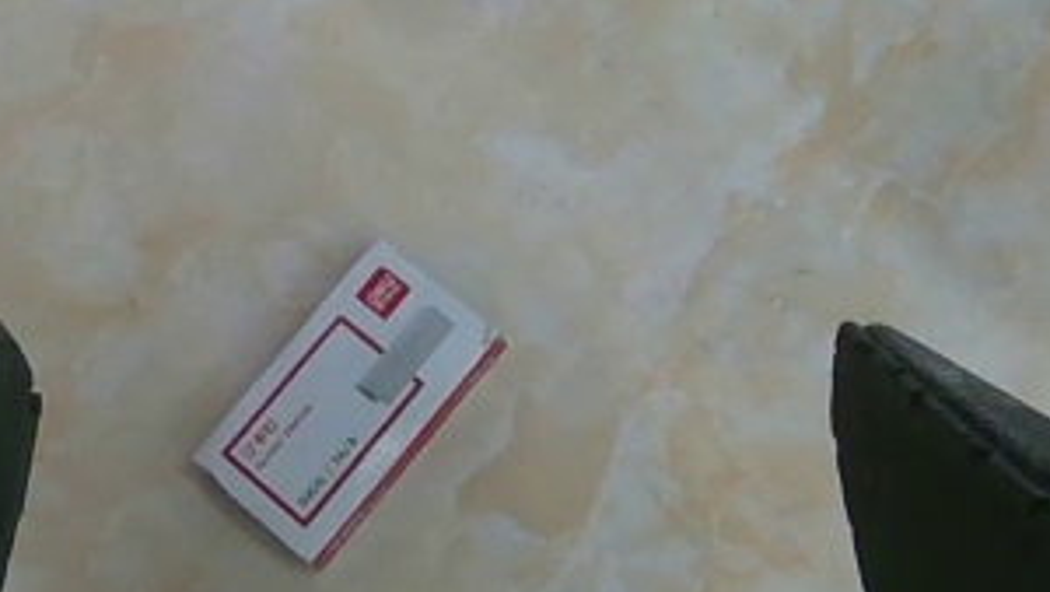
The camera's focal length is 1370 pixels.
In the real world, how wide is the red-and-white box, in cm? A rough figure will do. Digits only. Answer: 4
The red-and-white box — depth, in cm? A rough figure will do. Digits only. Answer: 32
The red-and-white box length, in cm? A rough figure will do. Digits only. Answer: 7
